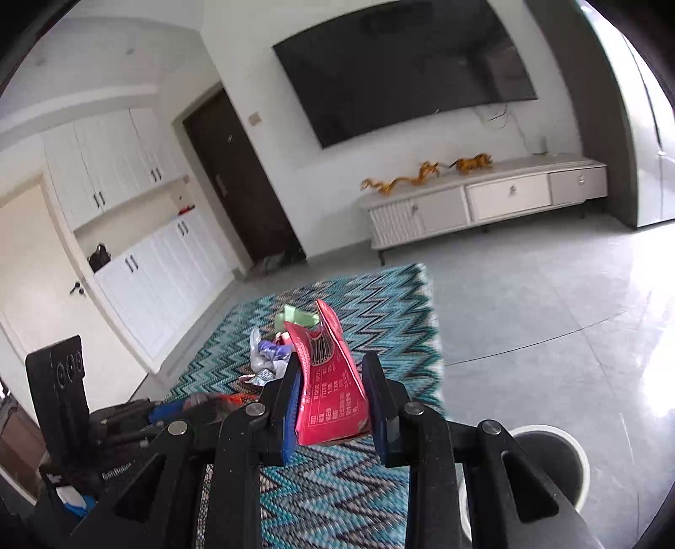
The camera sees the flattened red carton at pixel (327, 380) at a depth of 0.10 meters.
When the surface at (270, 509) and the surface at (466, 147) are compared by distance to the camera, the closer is the surface at (270, 509).
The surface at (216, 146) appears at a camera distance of 2.26 meters.
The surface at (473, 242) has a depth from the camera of 1.45 meters.
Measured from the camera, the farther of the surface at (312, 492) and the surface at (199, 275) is the surface at (199, 275).
